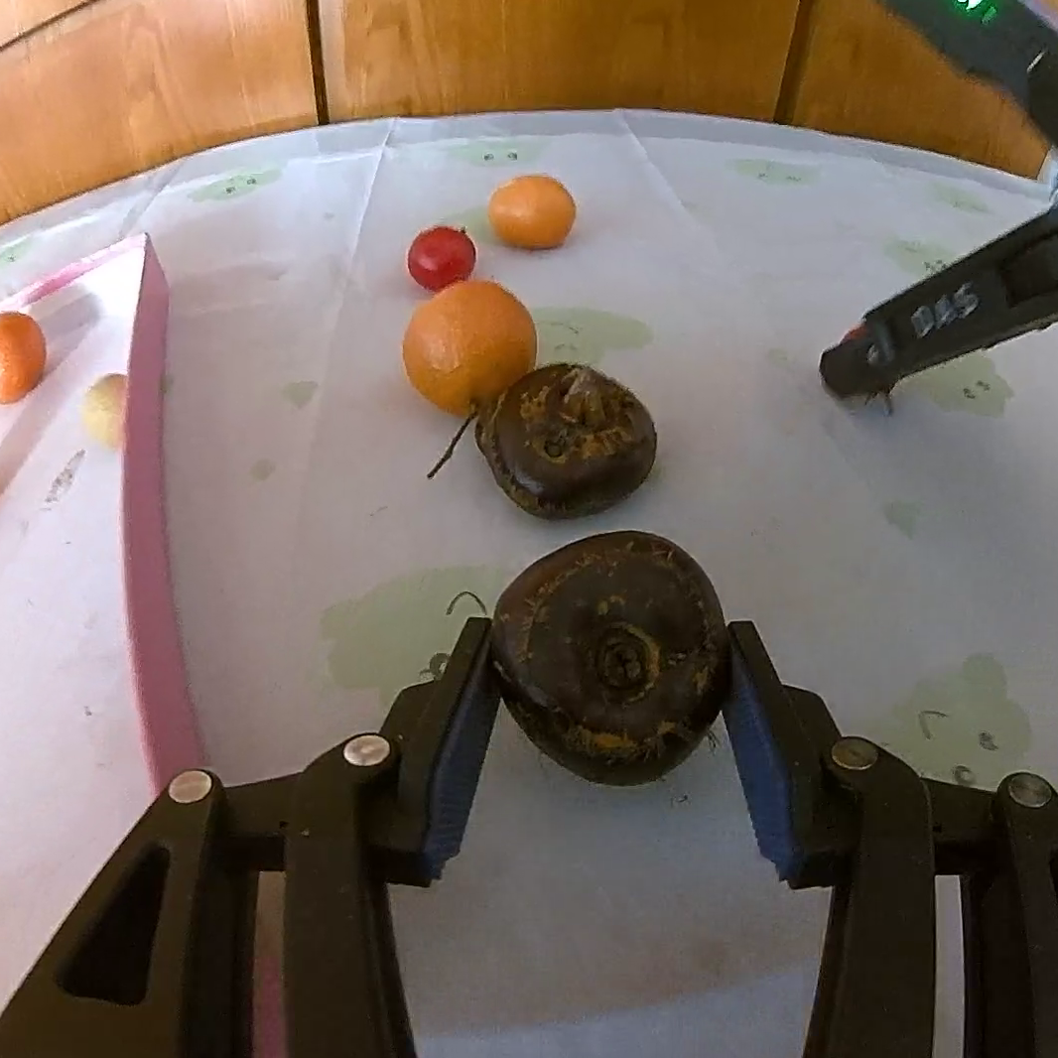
To land on the red tomato at [439, 254], should the dark brown beetroot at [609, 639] move up or down on screen?
up

To end up at the dark brown beetroot, should the red tomato at [439, 254] be nudged left or right?
right

Suppose the dark brown beetroot doesn't move. Would the red tomato at [439, 254] have to travel farther from the camera or closer to the camera to reach it?
closer

Quick check: is the dark brown beetroot less than 7cm wide? Answer yes or no.
yes

